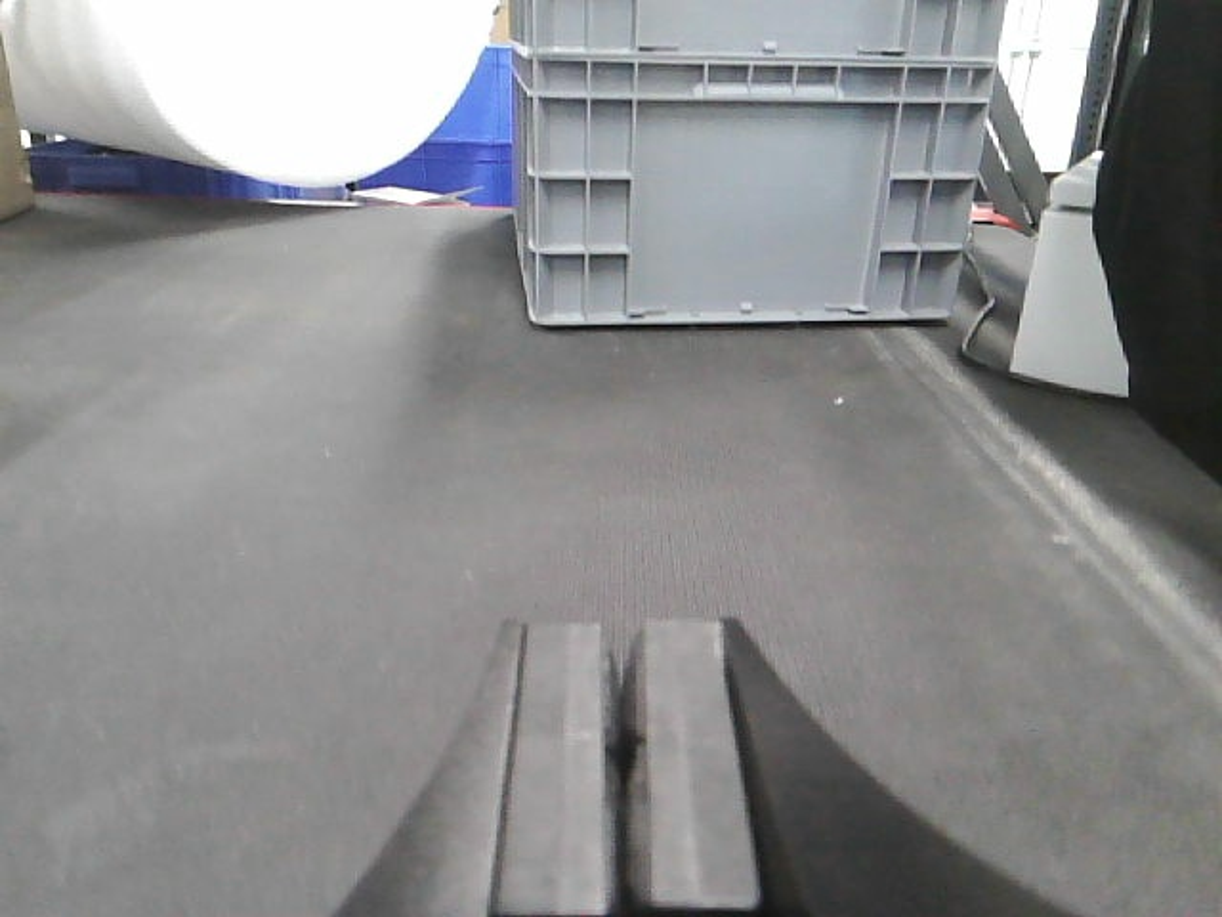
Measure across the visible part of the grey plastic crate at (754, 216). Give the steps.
Real size ≈ 22.3 cm
Edges: (754, 63), (754, 321)
Apparent size = 321 − 63 = 258 px
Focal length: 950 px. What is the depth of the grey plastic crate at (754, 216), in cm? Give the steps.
Depth = focal length × real size ÷ apparent size = 950 × 22.3 ÷ 258 = 82.1 cm
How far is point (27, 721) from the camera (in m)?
0.377
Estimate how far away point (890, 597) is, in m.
0.476
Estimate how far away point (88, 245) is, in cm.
112.3
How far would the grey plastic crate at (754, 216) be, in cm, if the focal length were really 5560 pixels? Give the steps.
Depth = focal length × real size ÷ apparent size = 5560 × 22.3 ÷ 258 = 480.6 cm
